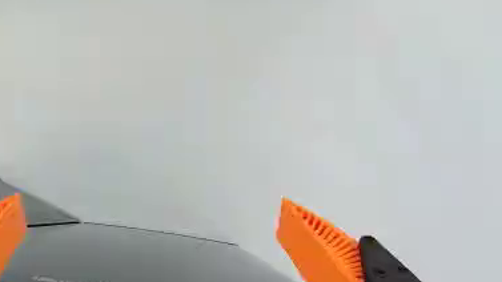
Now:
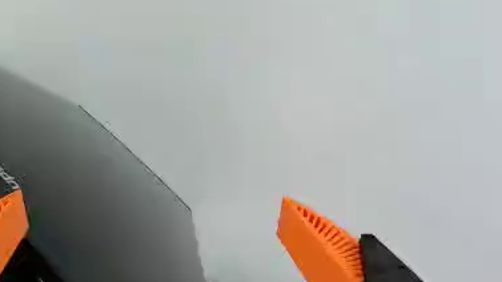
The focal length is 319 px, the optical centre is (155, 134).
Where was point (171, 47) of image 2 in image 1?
[179, 164]
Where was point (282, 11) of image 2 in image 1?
[286, 130]
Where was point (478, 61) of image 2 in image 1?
[485, 180]
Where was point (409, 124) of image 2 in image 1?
[424, 246]
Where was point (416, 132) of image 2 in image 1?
[432, 254]
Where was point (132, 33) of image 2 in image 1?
[142, 150]
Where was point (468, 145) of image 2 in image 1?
[486, 268]
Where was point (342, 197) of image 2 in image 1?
out of view
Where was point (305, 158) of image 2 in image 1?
out of view
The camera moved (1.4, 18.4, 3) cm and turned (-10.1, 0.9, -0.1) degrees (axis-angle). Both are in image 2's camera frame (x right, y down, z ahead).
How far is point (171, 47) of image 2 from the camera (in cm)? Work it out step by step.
In image 1: (179, 164)
Lens distortion: small
With the camera's turn undone = (179, 164) rotated by (10.1, -0.9, 0.1) degrees = (174, 108)
Disparity in y = 108 - 47 = 61 px
Pixels from centre = 108 - 134 = -26 px
Depth = (focal length × move down - pixels from centre × move ahead) / disparity = (319 × 18.4 - (-26) × 3) / 61 = (5869.6 - (-78)) / 61 = 5947.6 / 61 = 97.5 cm
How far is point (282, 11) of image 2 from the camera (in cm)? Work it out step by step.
In image 1: (286, 130)
Lens distortion: small
With the camera's turn undone = (286, 130) rotated by (10.1, -0.9, 0.1) degrees = (283, 73)
Disparity in y = 73 - 11 = 62 px
Pixels from centre = 73 - 134 = -61 px
Depth = (focal length × move down - pixels from centre × move ahead) / disparity = (319 × 18.4 - (-61) × 3) / 62 = (5869.6 - (-183)) / 62 = 6052.6 / 62 = 97.6 cm
